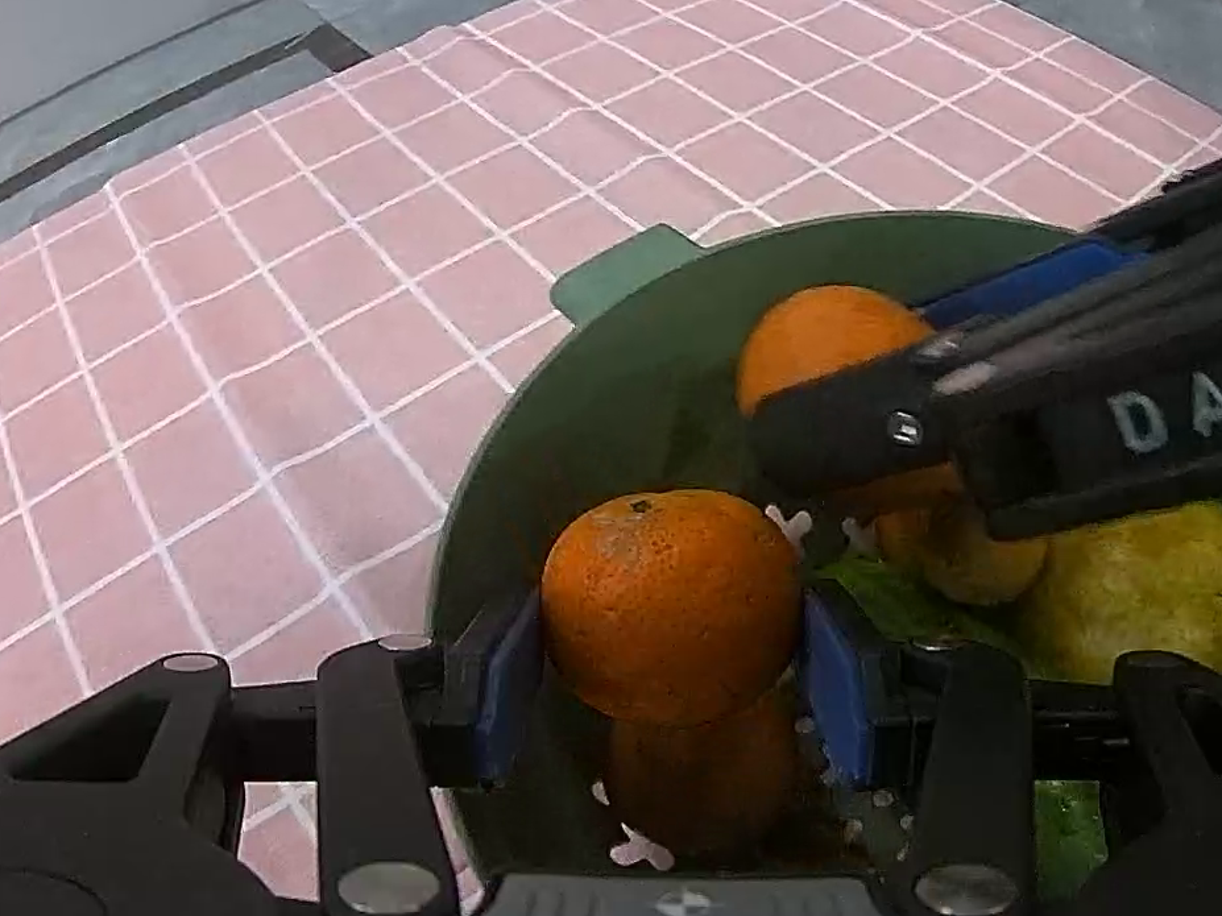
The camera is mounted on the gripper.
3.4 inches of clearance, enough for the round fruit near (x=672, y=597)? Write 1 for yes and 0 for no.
1
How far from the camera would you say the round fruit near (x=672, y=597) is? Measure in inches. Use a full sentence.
The round fruit near (x=672, y=597) sits 5.2 inches from the camera.
